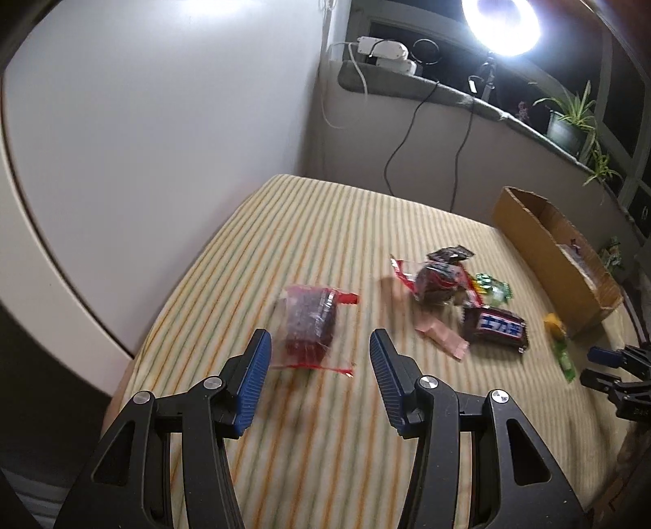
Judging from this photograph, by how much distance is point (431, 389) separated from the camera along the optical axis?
0.071 m

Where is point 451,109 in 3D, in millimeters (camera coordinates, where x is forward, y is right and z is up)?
(441, 310, 380)

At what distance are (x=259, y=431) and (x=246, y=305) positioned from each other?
9.3 centimetres

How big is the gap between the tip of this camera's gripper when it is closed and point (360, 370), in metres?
0.048

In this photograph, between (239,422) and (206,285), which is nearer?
(239,422)

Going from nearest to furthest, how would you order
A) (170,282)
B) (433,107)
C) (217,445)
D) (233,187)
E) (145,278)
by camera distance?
(217,445) < (145,278) < (170,282) < (233,187) < (433,107)

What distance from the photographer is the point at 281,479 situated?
100mm

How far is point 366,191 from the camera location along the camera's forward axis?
1.064 feet

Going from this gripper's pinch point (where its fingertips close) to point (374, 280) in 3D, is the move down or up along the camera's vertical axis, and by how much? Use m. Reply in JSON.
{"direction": "up", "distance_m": 0.026}

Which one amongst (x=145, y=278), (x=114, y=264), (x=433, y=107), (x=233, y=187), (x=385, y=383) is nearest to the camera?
(x=385, y=383)

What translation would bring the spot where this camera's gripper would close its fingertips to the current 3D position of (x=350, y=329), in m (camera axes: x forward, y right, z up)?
(0.047, 0.022, -0.008)

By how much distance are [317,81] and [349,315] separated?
1.811ft

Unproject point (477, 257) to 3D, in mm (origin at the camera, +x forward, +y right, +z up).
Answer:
(259, 189, 16)

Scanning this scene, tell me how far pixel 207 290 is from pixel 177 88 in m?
0.164

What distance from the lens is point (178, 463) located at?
0.093 m

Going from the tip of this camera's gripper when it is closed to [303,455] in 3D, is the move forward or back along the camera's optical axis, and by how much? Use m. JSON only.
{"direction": "back", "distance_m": 0.019}

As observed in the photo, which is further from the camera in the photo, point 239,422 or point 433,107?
point 433,107

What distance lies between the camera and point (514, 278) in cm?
24.4

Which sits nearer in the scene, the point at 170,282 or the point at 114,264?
the point at 114,264

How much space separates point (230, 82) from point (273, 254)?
0.187 metres

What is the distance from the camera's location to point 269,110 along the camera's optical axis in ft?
1.007

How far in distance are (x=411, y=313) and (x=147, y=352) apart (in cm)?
20.6

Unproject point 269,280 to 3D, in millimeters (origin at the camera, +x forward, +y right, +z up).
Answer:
(201, -42, -9)

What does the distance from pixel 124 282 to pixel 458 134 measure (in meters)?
0.675

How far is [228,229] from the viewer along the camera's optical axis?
24.2cm

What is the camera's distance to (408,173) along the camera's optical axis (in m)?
0.572

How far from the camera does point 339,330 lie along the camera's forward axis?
17.6cm
